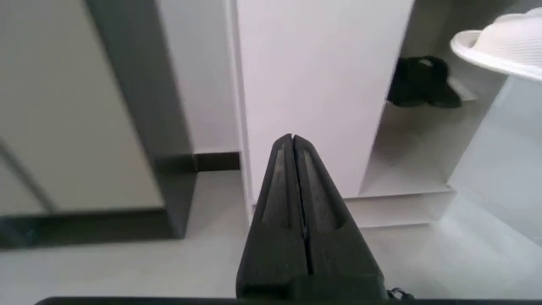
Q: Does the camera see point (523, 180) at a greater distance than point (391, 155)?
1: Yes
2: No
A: 2
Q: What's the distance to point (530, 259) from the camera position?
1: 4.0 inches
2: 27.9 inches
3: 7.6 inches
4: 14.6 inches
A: 2
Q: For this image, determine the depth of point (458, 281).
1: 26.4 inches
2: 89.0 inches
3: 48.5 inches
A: 1
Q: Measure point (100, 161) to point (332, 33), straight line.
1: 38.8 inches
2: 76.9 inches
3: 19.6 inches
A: 3
